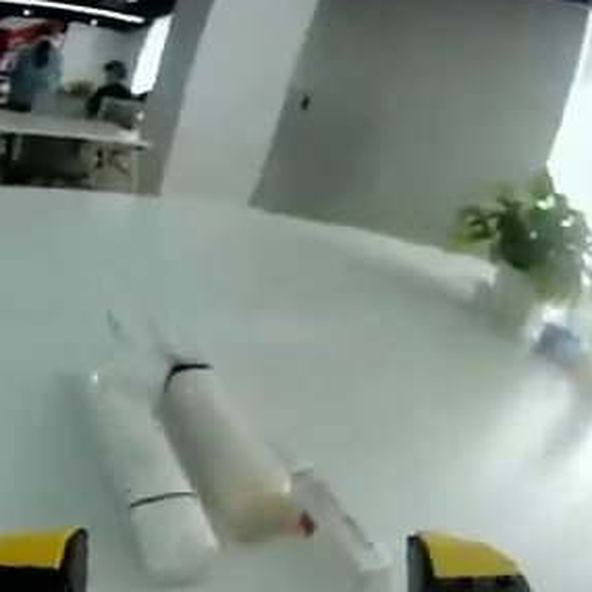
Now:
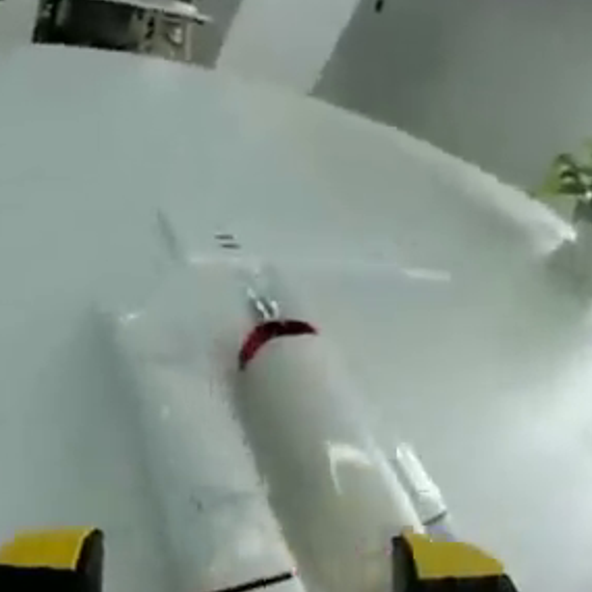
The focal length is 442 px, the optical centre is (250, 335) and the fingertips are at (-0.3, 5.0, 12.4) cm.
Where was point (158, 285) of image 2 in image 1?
[114, 357]
